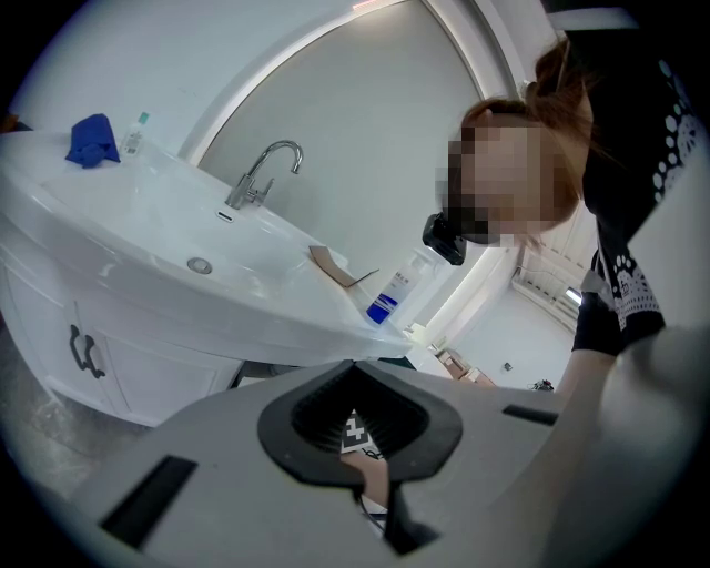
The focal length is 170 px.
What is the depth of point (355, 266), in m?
1.100
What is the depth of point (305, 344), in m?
0.235
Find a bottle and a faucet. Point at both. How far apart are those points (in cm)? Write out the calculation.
Bottle: at (407, 276), depth ≈ 40.1 cm
Faucet: at (245, 192), depth ≈ 41.9 cm
Offset across the image ≈ 52.5 cm
Depth offset = 41.9 − 40.1 = 1.8 cm
Straight-line distance = √(offset across the image² + depth offset²) = √(52.5² + 1.8²) = 52.5 cm
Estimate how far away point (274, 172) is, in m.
0.603
